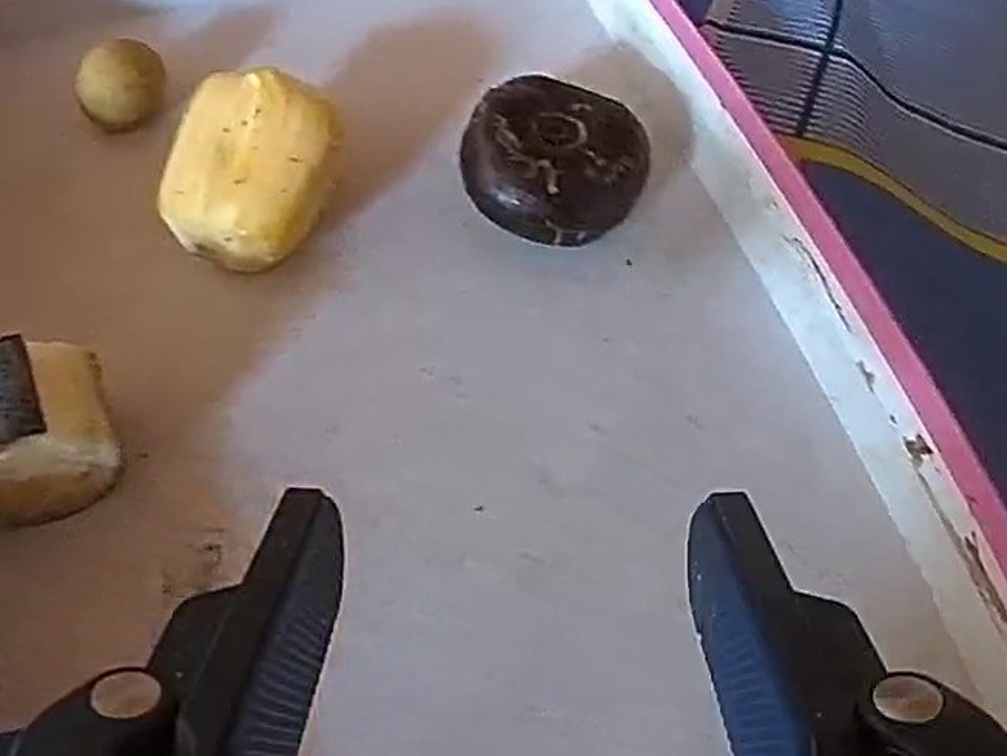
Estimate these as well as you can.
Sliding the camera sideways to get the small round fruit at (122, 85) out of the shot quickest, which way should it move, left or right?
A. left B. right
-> B
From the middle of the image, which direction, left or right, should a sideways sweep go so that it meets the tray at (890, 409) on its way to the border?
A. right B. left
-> A
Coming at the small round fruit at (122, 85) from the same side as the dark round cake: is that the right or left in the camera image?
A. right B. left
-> A
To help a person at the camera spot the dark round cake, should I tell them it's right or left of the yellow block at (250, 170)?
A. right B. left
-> A
